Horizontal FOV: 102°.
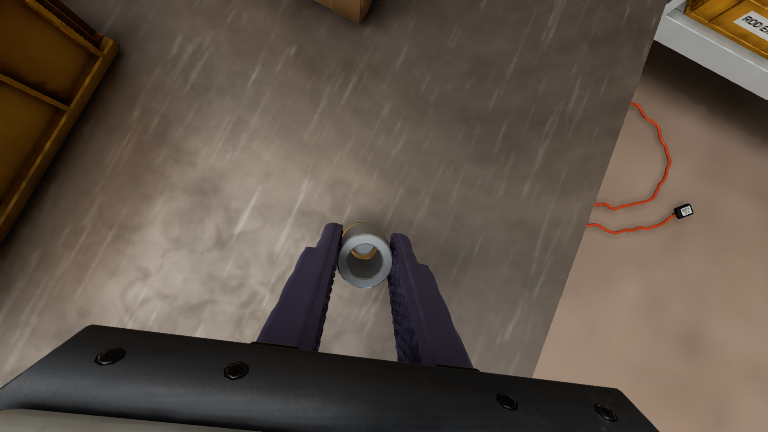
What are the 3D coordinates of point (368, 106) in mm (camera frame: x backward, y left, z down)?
(-324, 16, -113)

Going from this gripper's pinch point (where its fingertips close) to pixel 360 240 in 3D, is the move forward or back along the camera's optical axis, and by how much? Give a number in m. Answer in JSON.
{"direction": "back", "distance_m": 0.032}

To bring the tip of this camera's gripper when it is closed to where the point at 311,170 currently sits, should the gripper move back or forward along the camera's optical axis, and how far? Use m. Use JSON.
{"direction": "forward", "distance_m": 0.105}

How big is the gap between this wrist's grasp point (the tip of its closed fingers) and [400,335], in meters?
0.086

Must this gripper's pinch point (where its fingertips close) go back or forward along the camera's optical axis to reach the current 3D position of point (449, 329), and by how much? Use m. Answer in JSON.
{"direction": "back", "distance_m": 0.096}

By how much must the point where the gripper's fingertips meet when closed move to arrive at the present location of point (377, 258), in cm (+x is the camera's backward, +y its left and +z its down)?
(0.4, -0.8, 0.8)

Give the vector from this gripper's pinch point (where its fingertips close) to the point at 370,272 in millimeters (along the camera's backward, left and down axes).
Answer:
(19, -4, 14)

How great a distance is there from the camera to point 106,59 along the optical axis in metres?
0.291

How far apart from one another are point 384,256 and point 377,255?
3.2 centimetres

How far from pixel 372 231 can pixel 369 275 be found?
0.084 feet

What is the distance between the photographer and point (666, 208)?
1122mm

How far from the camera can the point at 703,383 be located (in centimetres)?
108.1

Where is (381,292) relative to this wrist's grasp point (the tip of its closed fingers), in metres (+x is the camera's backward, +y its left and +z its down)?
(-0.102, -0.010, 0.056)

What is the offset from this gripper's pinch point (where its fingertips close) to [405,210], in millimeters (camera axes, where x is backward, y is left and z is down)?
(-112, -34, -25)

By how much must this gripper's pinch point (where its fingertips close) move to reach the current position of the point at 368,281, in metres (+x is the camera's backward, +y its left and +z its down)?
(0.028, -0.004, 0.018)

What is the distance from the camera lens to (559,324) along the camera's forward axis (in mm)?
1039

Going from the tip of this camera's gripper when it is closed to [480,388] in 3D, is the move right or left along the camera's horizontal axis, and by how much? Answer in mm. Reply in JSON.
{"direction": "right", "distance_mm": 35}

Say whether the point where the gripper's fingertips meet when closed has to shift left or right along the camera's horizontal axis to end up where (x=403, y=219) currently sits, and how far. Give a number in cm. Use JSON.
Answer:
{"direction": "right", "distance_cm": 3.2}

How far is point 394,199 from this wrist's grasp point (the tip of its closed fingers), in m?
0.120

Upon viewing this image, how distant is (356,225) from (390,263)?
41mm
